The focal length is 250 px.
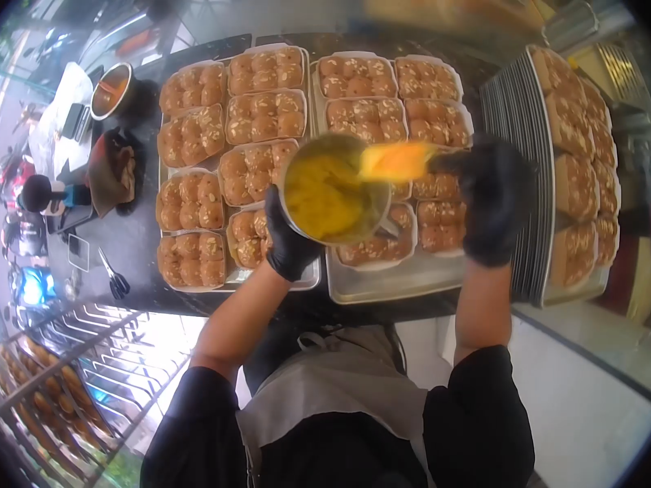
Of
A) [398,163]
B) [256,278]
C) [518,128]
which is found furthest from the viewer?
[518,128]

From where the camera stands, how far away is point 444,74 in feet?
1.54

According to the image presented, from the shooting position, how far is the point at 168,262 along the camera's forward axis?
1.648 feet

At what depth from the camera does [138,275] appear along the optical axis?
56.1 cm

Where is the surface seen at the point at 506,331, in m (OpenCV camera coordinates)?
(0.280, 0.136, 0.293)

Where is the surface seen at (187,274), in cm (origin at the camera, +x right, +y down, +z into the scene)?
(-32.2, 7.2, 51.6)

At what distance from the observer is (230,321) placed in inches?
12.96

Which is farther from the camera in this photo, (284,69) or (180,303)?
(180,303)

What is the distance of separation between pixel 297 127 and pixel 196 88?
28.9 centimetres

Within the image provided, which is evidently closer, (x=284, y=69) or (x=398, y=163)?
(x=398, y=163)

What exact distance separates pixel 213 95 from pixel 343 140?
41.6cm

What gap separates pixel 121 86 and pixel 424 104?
0.90 m

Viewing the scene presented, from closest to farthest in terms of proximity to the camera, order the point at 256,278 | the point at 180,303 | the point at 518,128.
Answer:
the point at 256,278
the point at 518,128
the point at 180,303

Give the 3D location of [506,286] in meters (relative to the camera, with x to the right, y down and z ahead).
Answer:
(0.227, 0.055, 0.249)

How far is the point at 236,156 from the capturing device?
1.610 ft

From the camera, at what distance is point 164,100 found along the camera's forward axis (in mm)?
459

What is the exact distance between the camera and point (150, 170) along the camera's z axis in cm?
54.0

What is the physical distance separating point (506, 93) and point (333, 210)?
0.54 metres

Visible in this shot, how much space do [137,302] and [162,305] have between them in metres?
0.11

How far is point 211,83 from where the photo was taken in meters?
0.45

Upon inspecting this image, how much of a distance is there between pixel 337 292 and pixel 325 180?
33.1cm

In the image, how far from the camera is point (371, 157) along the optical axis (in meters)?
0.21

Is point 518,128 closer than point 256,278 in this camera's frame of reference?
No
